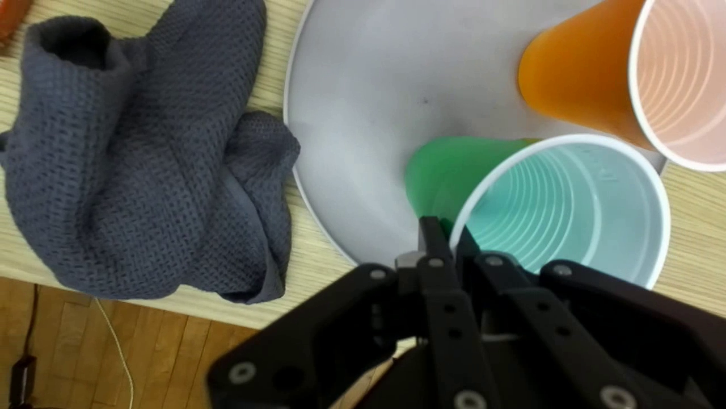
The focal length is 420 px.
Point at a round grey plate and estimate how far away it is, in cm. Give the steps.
Location: (351, 114)
Endpoints: (292, 132), (596, 132)
Apparent size = 596 - 292 = 304 px
Actual size: about 20.5 cm
Distance from the camera = focal length * actual size / apparent size = 420 * 20.5 / 304 = 28.3 cm
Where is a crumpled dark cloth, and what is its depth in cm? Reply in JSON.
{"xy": [152, 182], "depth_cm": 22.4}
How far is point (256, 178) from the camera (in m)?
0.250
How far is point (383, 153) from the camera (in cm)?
27.6
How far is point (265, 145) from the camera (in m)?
0.254
